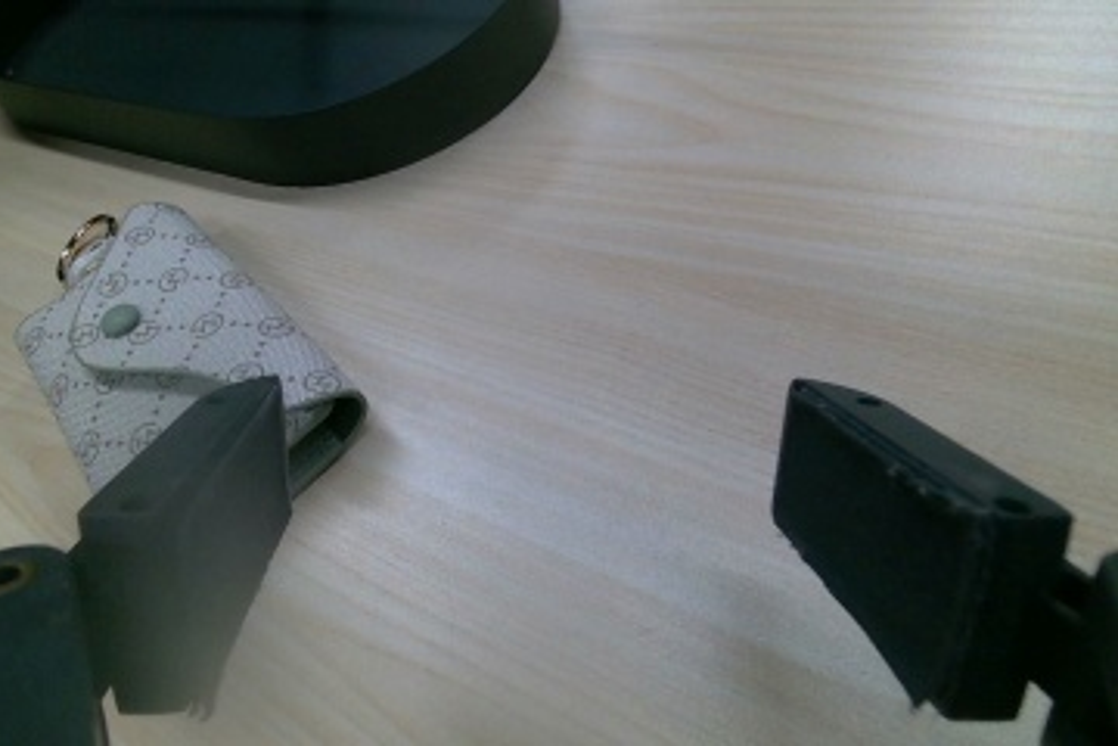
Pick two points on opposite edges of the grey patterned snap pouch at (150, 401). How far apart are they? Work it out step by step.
Physical span ≈ 6.1 cm
Edge pixels: (84, 468), (259, 293)
Span in pixels = √((259 − 84)² + (468 − 293)²) = 247 px
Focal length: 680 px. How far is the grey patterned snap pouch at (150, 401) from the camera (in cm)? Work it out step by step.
Depth = focal length × physical span ÷ span in pixels = 680 × 6.1 ÷ 247 = 16.8 cm
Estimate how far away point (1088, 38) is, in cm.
18.0
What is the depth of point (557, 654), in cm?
13.4
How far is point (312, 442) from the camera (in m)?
0.167
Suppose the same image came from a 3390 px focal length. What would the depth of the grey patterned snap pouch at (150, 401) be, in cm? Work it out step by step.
Depth = focal length × physical span ÷ span in pixels = 3390 × 6.1 ÷ 247 = 83.7 cm
